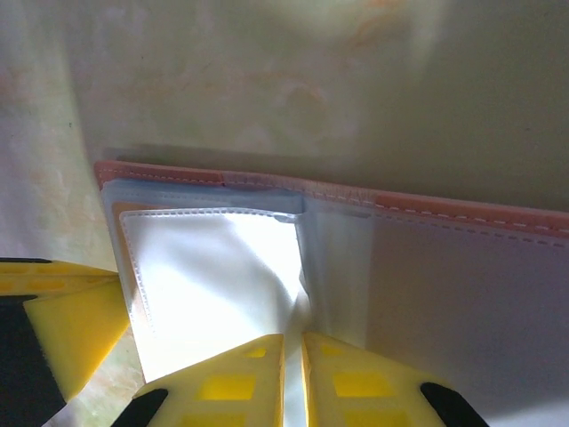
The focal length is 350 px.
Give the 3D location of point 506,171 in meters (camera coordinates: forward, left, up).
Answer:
(0.063, -0.040, 0.008)

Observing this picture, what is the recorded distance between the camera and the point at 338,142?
0.078 m

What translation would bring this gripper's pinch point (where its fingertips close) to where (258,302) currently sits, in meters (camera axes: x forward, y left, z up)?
(0.000, 0.009, 0.013)

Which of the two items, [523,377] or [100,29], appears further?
[100,29]

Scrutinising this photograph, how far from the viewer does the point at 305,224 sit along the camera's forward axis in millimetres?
80

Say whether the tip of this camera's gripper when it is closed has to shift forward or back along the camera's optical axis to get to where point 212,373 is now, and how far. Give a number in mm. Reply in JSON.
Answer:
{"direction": "back", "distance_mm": 23}

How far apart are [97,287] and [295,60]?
0.320ft

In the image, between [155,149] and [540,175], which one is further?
[155,149]

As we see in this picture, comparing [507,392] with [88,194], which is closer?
[507,392]

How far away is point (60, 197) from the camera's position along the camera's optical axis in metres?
0.152

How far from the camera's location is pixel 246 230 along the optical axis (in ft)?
0.282

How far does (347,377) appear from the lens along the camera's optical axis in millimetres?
71

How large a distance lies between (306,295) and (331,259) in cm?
1.2

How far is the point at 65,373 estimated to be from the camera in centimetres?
10.4

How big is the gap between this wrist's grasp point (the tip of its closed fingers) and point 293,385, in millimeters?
15

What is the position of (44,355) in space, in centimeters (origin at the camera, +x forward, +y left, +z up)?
(10.0, 7.1, -4.1)

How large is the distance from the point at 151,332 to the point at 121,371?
0.086 meters

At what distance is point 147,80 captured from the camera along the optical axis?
10.2 centimetres

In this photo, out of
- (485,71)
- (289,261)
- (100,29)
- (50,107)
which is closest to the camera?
(485,71)

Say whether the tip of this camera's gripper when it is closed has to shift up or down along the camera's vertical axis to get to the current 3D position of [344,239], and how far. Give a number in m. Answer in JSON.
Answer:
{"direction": "up", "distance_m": 0.031}

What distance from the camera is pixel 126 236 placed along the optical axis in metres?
0.106

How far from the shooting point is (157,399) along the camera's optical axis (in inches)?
2.37

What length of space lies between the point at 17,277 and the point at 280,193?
100 millimetres

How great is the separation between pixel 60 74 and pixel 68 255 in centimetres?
8.8

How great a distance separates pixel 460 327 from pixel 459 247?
0.77 inches

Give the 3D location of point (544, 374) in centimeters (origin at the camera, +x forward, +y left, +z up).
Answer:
(7.0, -5.2, -3.3)

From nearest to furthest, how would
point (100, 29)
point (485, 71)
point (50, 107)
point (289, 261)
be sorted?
point (485, 71), point (289, 261), point (100, 29), point (50, 107)
